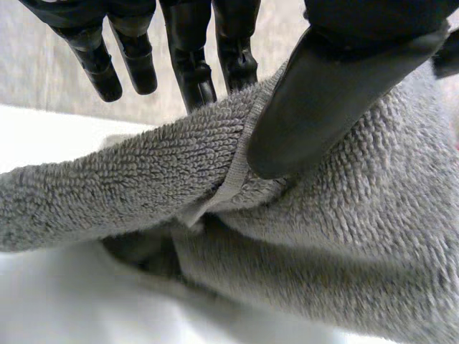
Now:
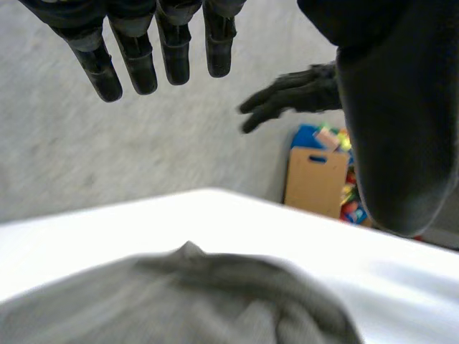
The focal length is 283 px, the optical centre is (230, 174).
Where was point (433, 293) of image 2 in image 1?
out of view
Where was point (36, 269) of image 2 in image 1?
[78, 150]
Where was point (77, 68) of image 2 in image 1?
out of view
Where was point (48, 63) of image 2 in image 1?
out of view
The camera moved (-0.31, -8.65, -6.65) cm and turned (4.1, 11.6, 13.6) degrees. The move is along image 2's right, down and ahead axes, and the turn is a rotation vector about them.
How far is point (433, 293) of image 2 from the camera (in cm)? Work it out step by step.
In image 1: out of view, so can't triangulate
Depth by eye ~ 43.8 cm
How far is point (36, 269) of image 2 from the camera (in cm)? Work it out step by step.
In image 1: (78, 150)
Lens distortion: small
Corrected for the turn = (78, 150) rotated by (-4.1, -11.6, -13.6) degrees = (-5, 217)
Shift in y = 217 - 269 = -52 px
Pixels from centre = 217 - 174 = 43 px
Depth = (focal length * move down - pixels from centre * move ahead) / shift = (283 * (-8.65) - 43 * (-6.65)) / (-52) = (-2447.95 - (-285.95)) / (-52) = -2162 / (-52) = 41.6 cm
